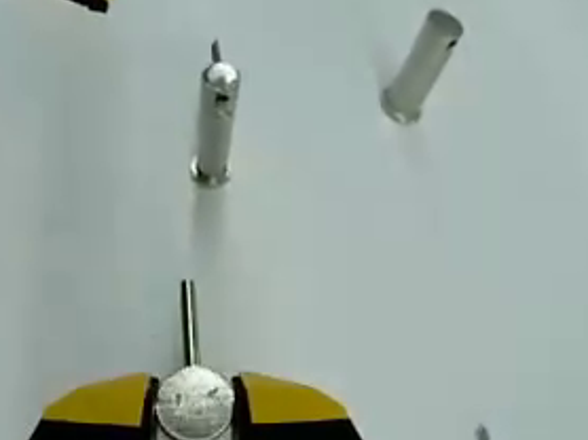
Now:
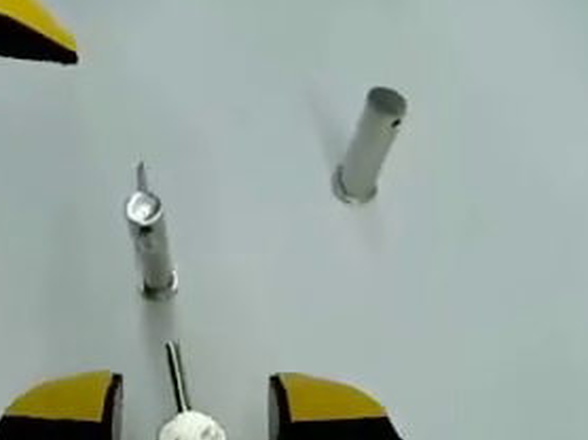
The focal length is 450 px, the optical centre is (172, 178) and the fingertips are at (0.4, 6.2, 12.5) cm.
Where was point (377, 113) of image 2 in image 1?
[435, 31]
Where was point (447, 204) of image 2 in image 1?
[484, 136]
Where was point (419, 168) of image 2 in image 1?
[462, 101]
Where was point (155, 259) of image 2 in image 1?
[218, 136]
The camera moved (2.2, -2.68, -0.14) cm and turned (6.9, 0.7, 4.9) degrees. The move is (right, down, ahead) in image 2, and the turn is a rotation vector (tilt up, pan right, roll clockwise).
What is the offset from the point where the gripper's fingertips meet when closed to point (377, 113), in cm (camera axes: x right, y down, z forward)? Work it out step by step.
Same point in image 1: (435, 31)
Lens distortion: too large to triangulate
Depth by eye ≈ 18.3 cm
Right of the camera ≈ 9.1 cm
Down from the camera ≈ -2.9 cm
Offset = (right, down, depth) − fingertips = (9.1, -2.9, 18.3) − (0.4, 6.2, 12.5) = (8.7, -9.1, 5.8) cm
Would the fingertips close on that exact spot? no
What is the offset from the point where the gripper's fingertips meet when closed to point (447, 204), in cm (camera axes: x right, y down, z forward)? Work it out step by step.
Same point in image 1: (484, 136)
Lens distortion: too large to triangulate
Depth by eye ≈ 22.2 cm
Right of the camera ≈ 15.7 cm
Down from the camera ≈ 1.5 cm
Offset = (right, down, depth) − fingertips = (15.7, 1.5, 22.2) − (0.4, 6.2, 12.5) = (15.3, -4.7, 9.7) cm
Would the fingertips close on that exact spot? no
